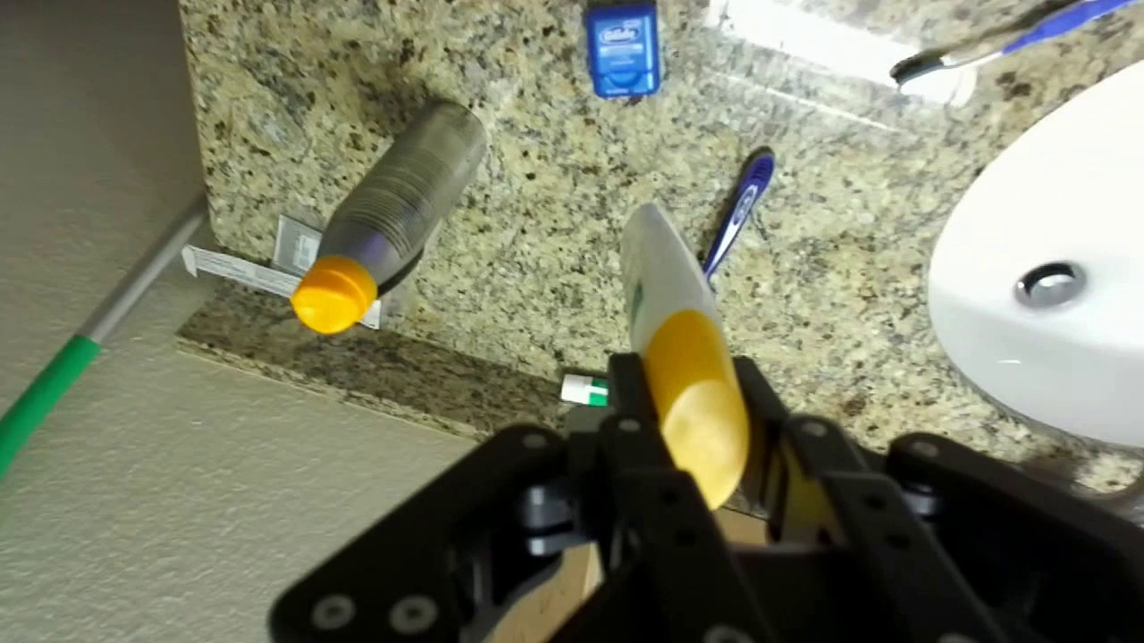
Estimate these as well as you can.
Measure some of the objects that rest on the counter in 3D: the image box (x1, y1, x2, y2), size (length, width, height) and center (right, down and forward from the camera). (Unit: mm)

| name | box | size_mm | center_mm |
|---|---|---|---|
| blue toothbrush | [702, 147, 775, 281] | [92, 17, 21] | [112, -73, 446] |

